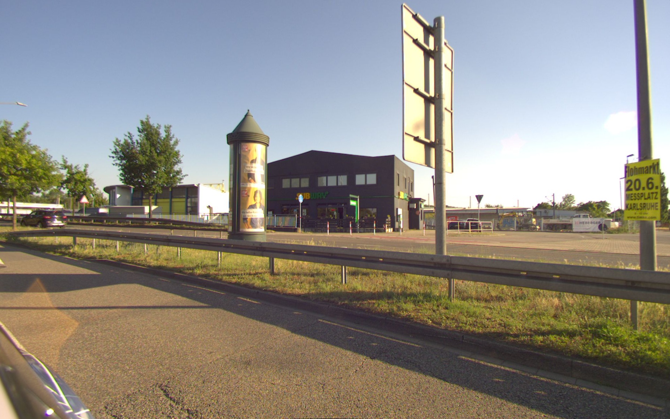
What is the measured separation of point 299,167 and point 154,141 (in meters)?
14.4

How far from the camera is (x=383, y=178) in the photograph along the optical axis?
113 ft

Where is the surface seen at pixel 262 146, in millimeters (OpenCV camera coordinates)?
(-2719, -2427, 14053)

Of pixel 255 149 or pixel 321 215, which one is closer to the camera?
pixel 255 149

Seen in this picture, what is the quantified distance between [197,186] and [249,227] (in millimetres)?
47064

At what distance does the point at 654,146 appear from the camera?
532cm

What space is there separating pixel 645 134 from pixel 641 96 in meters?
0.63

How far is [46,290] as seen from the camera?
7.12 m

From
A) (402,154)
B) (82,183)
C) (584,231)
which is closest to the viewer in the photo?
(402,154)

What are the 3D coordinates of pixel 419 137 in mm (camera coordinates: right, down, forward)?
(1827, -1399, 7064)

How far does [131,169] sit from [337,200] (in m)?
19.5

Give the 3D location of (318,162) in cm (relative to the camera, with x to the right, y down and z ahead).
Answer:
(-123, -480, 3746)

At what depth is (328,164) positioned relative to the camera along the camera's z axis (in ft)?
121

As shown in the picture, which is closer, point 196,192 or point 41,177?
point 41,177

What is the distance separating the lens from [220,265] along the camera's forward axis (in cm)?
867

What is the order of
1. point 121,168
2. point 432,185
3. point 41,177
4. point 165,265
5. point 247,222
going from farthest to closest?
point 121,168
point 41,177
point 247,222
point 165,265
point 432,185

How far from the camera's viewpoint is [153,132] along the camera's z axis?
31.8m

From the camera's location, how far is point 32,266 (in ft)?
34.3

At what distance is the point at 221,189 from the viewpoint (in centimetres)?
5491

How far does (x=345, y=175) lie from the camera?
3607 centimetres

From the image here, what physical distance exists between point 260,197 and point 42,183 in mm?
19885

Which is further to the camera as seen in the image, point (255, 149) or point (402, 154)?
point (255, 149)

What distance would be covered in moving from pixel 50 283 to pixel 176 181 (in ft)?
94.4
